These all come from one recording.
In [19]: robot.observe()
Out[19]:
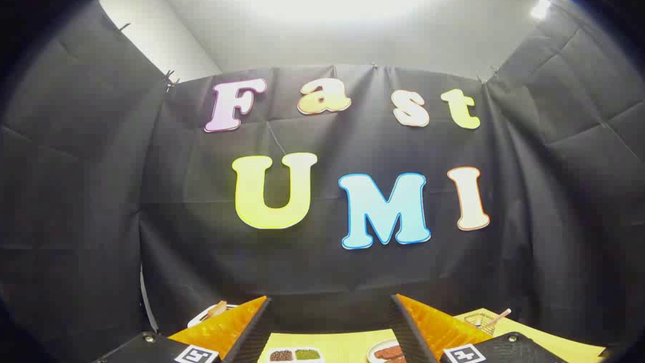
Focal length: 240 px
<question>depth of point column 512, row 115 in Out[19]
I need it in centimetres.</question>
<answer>87.1 centimeters.</answer>
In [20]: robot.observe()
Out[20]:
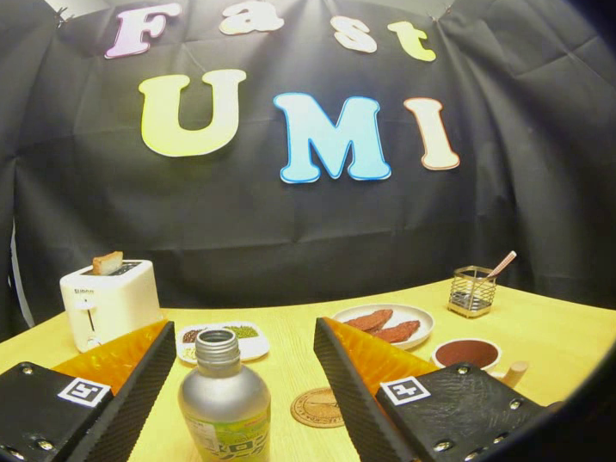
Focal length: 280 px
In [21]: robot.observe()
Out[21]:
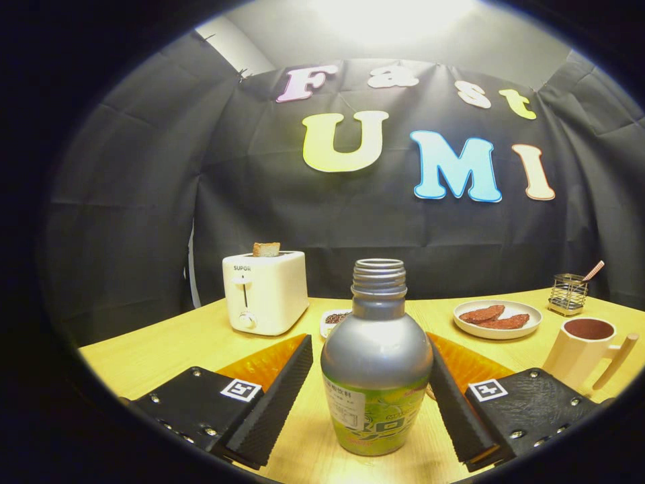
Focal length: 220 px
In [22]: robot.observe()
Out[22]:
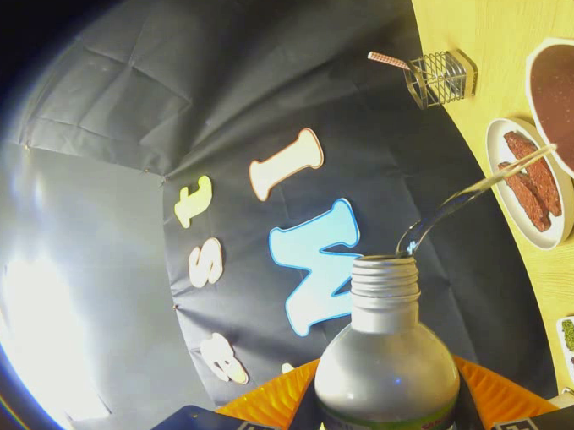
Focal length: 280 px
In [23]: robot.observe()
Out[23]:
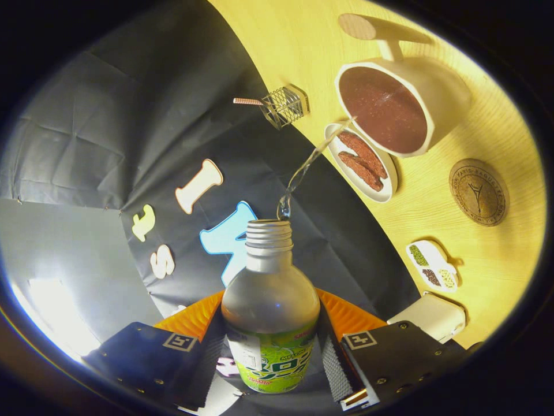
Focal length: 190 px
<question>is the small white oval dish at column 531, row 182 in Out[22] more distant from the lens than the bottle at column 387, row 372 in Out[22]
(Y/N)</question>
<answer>Y.</answer>
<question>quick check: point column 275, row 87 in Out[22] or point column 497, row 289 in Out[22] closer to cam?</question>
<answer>Point column 497, row 289 in Out[22].</answer>
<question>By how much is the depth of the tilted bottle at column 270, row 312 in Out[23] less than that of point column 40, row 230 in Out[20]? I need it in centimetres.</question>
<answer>43.9 centimeters.</answer>
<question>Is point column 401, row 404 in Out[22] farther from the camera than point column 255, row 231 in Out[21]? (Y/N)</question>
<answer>N.</answer>
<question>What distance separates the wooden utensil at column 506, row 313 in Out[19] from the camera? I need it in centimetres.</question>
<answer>36.4 centimeters.</answer>
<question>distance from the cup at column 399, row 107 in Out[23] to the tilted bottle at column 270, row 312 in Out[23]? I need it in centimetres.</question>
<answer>18.3 centimeters.</answer>
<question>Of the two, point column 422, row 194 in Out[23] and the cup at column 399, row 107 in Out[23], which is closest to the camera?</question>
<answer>The cup at column 399, row 107 in Out[23].</answer>
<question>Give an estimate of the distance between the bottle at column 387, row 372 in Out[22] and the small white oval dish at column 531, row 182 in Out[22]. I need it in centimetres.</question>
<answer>31.3 centimeters.</answer>
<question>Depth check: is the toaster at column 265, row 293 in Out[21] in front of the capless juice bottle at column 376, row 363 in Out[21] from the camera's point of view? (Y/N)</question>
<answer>N.</answer>
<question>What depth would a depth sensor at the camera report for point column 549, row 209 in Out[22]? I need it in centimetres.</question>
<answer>20.2 centimeters.</answer>
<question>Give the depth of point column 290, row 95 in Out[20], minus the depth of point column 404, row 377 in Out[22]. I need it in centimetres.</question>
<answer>61.9 centimeters.</answer>
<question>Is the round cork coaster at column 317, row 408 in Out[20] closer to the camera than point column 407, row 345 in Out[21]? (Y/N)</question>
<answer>N.</answer>
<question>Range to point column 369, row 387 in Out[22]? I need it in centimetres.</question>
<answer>7.7 centimeters.</answer>
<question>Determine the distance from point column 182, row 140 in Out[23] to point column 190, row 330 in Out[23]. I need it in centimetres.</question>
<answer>101.0 centimeters.</answer>
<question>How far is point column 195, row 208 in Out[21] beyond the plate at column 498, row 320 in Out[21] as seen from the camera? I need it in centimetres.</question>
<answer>50.7 centimeters.</answer>
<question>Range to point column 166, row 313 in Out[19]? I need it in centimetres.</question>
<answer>65.1 centimeters.</answer>
